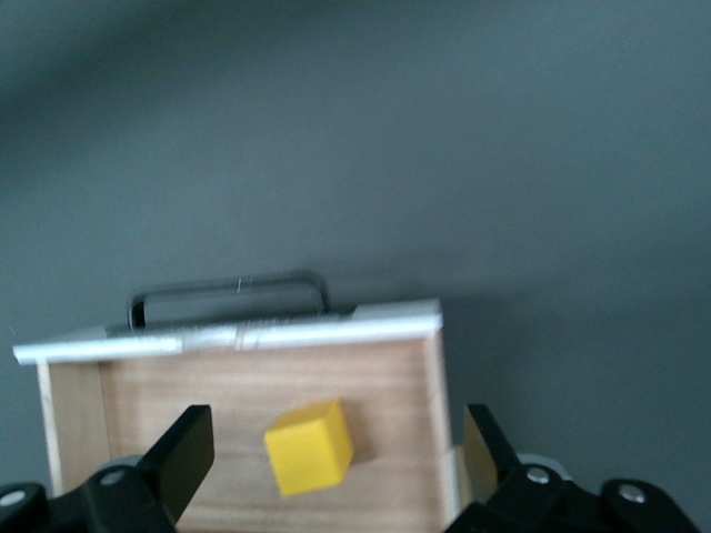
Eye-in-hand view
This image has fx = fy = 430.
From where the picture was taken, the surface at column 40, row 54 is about 47.5 centimetres away.
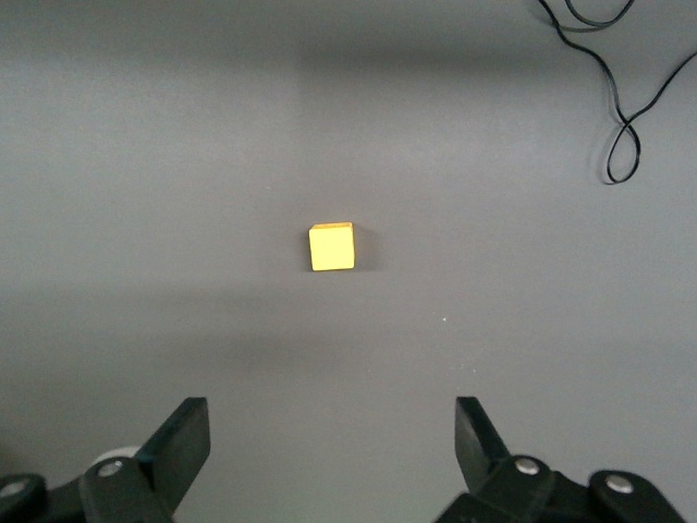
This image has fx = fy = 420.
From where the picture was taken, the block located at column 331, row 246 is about 50.4 centimetres away.
